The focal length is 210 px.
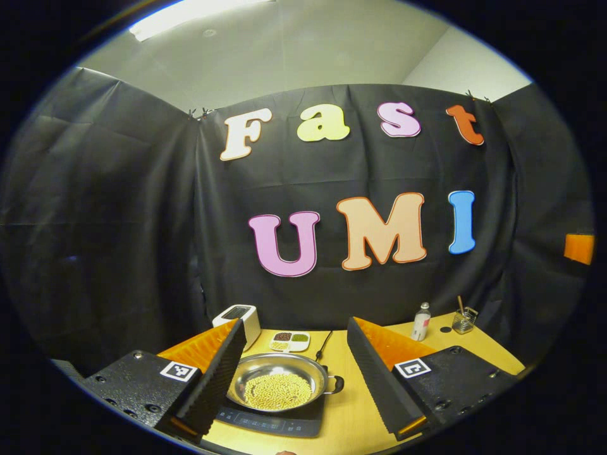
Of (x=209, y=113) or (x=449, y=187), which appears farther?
(x=209, y=113)

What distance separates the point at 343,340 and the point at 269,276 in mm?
425

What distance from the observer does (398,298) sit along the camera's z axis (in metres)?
0.68

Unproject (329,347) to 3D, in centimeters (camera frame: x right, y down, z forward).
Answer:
(10.5, 52.1, 64.2)

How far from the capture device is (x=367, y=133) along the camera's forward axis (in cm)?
71.0

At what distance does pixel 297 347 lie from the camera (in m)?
0.65

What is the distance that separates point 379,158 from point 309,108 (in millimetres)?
409

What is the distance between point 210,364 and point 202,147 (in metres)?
1.05

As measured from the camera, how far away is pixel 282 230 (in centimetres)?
76.2

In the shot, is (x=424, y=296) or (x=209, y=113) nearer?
(x=424, y=296)

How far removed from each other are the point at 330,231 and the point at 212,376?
2.253ft

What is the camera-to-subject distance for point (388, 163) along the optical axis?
27.06 inches

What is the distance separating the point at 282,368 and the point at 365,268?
47.9cm

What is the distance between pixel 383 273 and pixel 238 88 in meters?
1.31

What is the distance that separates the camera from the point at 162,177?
0.74m

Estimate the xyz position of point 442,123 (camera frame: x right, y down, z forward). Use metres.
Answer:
(0.632, -0.534, 0.631)

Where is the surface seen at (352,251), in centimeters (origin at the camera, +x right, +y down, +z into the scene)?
(17.7, 9.8, 70.6)

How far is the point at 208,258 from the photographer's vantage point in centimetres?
81.7

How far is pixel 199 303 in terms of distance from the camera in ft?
2.74

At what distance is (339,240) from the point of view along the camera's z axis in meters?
0.72
